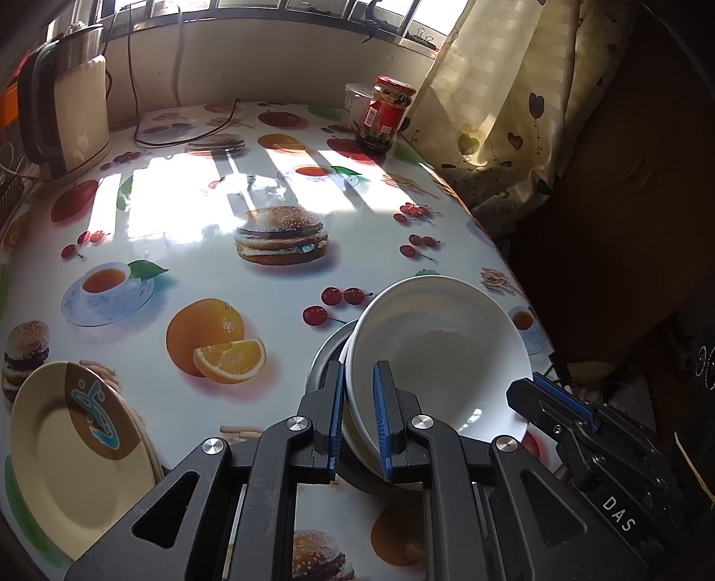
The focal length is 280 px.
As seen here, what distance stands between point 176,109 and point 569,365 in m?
1.370

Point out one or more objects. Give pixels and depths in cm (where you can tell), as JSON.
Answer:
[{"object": "kettle", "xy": [76, 116]}, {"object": "fruit-print table", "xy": [286, 313], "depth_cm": 21.9}]

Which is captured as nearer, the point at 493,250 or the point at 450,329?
the point at 450,329

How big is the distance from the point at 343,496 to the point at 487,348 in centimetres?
13.9

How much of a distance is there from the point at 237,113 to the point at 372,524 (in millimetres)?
616

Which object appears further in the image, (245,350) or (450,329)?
(245,350)

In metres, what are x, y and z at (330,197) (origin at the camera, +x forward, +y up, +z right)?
(0.317, 0.125, -0.030)

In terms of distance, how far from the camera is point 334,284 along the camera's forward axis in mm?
250

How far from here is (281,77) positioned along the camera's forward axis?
42.5 centimetres

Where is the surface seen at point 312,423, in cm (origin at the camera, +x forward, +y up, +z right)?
(8.0, -3.9, -1.4)

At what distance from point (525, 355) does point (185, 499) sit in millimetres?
175

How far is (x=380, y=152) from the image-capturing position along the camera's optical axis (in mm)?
425

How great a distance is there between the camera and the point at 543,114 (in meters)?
0.387

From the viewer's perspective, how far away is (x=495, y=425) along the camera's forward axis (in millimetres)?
135

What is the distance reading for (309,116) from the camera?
1.495 ft

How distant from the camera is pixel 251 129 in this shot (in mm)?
370

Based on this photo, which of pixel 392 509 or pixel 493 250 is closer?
pixel 392 509

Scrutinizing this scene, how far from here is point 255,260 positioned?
236mm
